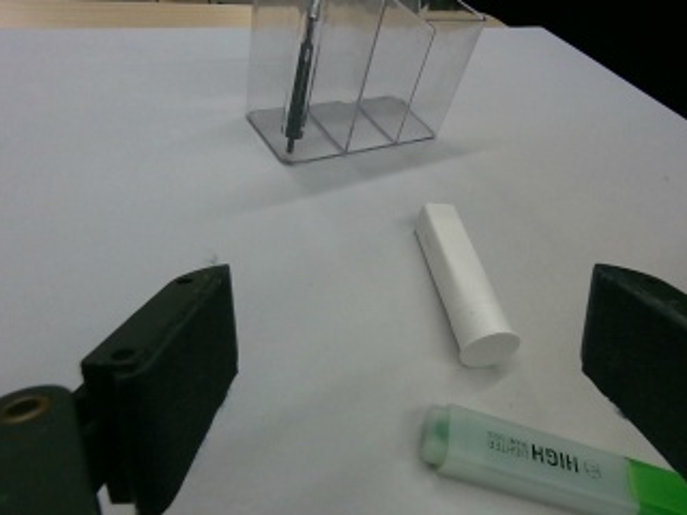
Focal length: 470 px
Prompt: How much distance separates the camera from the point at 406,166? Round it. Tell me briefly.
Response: Close to 0.31 m.

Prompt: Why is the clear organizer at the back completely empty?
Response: It isn't empty; a dark pen stands in it.

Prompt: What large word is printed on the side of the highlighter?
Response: HIGH

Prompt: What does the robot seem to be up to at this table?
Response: Probably picking up stationery, perhaps to put in the holder.

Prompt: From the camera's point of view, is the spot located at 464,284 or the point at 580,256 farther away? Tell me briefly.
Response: The point at 580,256, I'd say.

